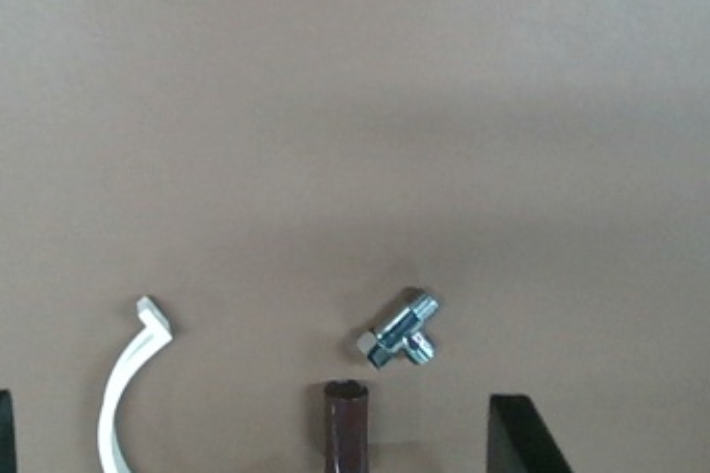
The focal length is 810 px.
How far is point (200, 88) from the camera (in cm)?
50.7
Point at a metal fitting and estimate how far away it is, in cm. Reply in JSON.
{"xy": [403, 335], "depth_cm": 52.3}
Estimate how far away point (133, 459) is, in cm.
52.7
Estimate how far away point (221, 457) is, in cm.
53.5
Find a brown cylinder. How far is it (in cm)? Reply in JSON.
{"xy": [343, 397], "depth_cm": 52.0}
